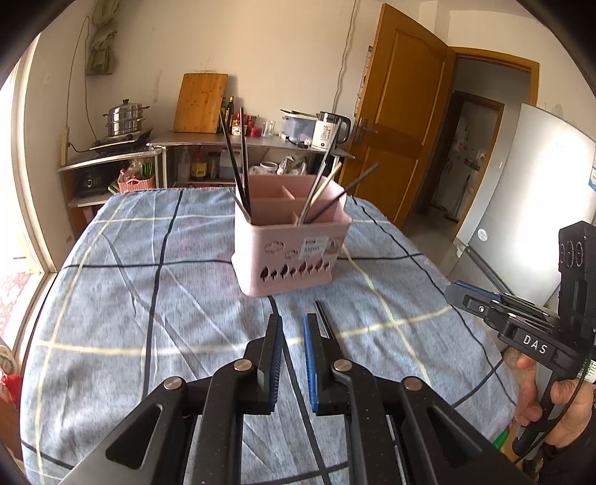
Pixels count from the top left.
Depth estimate for the steel counter @ (260, 141), please. Answer: about 120.3 centimeters
Taking the blue checked tablecloth @ (149, 299) as the reference, how far behind it is the cutting board @ (201, 103) in depth? Answer: about 88.1 centimeters
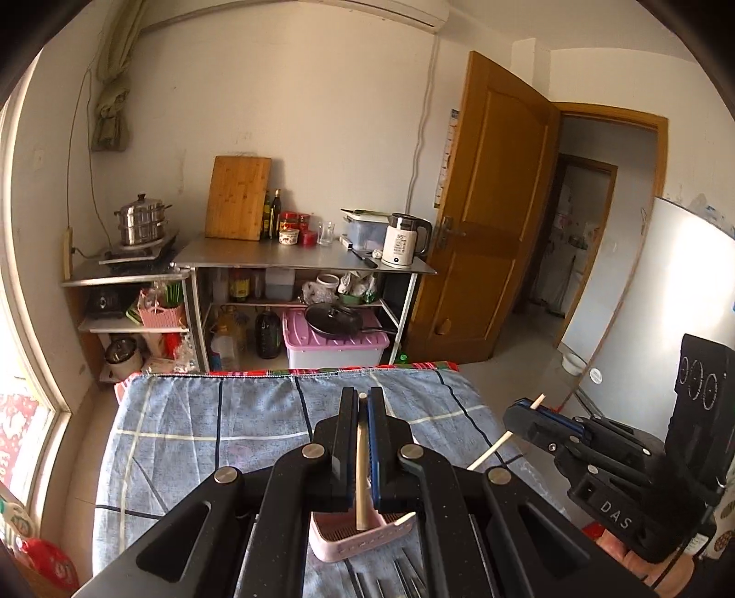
Depth estimate for the pink slotted caddy @ (363, 536), please. Answer: about 24.0 centimeters
Taking the spot at (262, 506) as the reference, how far behind it is the spot at (250, 404) in depth? Answer: about 43.2 centimeters
